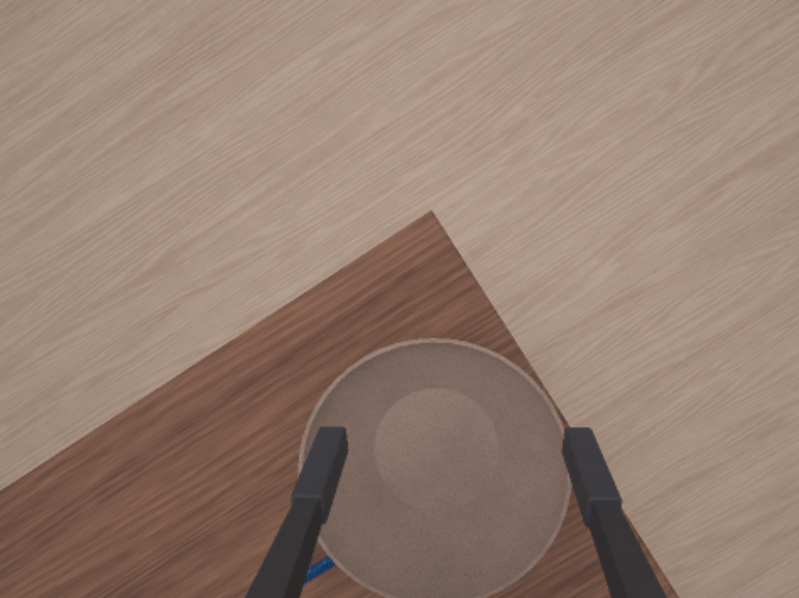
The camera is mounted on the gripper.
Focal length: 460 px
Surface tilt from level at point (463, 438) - 0 deg
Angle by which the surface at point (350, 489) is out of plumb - 47 deg
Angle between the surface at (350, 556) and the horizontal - 59 deg
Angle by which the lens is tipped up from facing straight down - 7 deg
